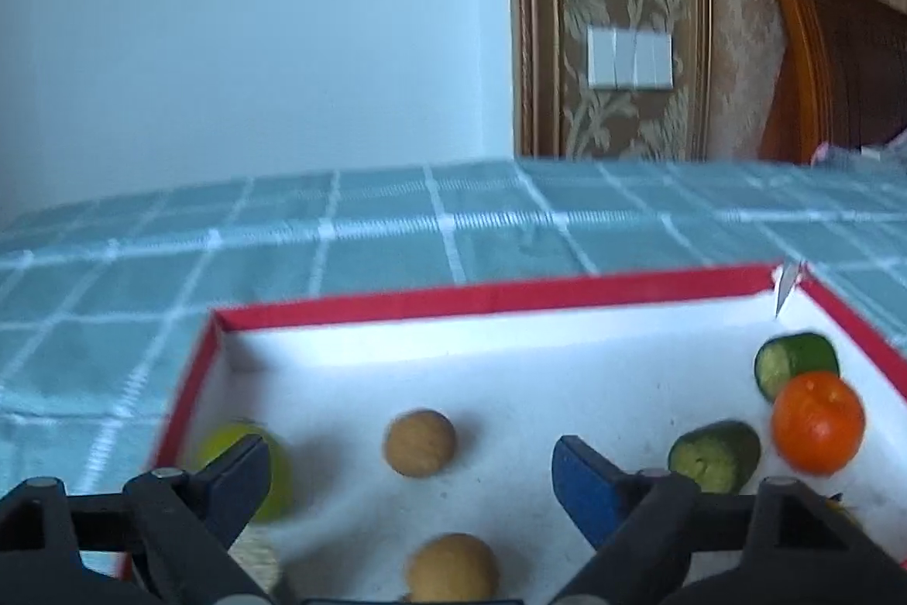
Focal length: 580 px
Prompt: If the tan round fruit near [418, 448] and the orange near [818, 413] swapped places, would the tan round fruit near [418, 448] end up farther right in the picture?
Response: yes

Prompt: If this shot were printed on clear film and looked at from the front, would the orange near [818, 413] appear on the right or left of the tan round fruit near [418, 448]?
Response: right

